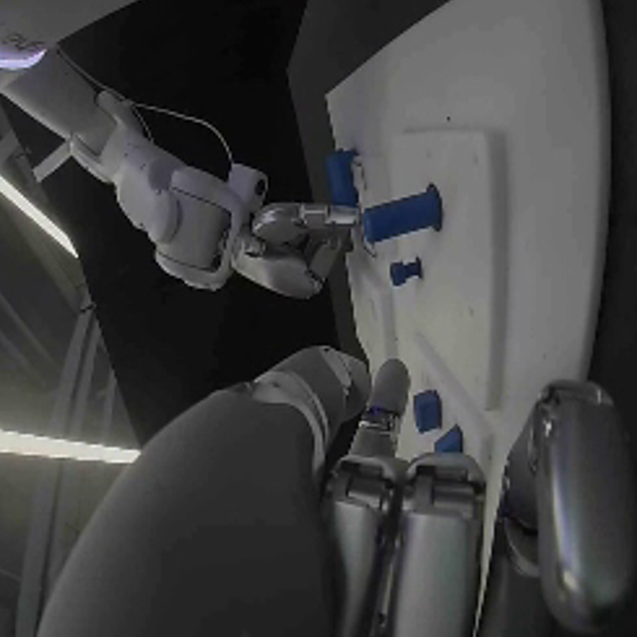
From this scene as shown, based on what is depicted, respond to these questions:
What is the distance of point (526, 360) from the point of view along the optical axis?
13.7cm

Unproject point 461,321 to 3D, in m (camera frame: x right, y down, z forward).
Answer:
(0.075, -0.001, 0.180)

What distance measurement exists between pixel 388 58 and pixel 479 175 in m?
0.113

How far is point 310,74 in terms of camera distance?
1.535ft

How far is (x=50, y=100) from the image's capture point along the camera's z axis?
0.313m

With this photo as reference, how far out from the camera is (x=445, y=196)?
0.548 feet

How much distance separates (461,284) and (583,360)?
7.4cm

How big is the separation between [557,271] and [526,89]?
50 millimetres

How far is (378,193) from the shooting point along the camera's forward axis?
0.275 m

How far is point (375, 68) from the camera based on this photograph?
231 millimetres

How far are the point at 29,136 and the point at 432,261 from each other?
152.8 centimetres

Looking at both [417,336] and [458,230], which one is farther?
[417,336]

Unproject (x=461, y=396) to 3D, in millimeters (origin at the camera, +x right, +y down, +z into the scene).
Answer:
(85, 34, 199)

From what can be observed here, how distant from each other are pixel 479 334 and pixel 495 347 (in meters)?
0.010

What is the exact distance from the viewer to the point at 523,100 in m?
0.108

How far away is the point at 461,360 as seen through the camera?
189 millimetres

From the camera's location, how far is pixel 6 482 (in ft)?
7.077

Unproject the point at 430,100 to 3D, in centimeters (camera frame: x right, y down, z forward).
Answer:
(5.8, -9.3, 17.4)

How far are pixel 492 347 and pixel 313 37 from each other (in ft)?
1.264
